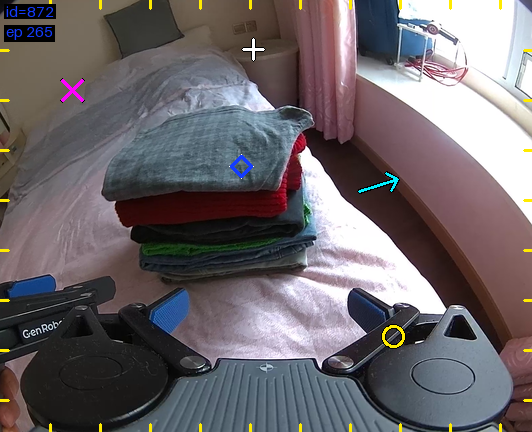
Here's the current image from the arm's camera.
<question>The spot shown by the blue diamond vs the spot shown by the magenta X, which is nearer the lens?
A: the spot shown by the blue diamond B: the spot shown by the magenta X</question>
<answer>A</answer>
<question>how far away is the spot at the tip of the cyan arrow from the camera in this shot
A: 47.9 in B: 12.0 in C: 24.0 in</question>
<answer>A</answer>
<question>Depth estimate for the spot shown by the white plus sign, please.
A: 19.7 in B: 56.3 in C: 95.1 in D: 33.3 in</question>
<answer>B</answer>
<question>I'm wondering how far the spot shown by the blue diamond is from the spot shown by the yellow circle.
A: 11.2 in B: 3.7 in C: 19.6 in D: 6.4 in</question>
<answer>A</answer>
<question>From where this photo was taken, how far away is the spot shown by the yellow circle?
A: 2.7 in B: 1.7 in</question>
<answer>A</answer>
